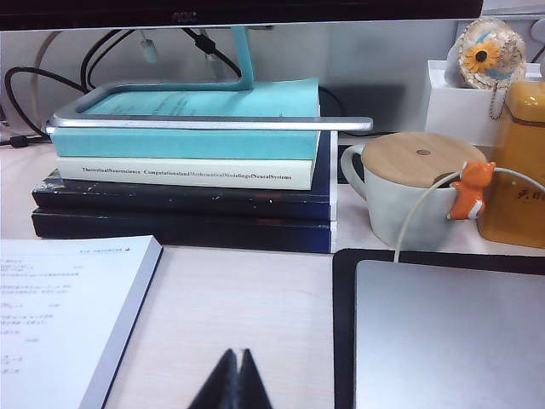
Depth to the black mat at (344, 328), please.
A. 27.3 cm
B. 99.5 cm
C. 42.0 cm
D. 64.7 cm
A
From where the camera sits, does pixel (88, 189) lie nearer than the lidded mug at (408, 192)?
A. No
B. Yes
A
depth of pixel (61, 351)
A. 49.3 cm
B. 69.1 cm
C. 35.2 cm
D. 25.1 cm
D
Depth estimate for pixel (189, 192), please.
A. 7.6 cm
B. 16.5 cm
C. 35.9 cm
C
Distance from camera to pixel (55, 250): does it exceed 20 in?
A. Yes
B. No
B
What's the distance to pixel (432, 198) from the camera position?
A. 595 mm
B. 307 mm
B
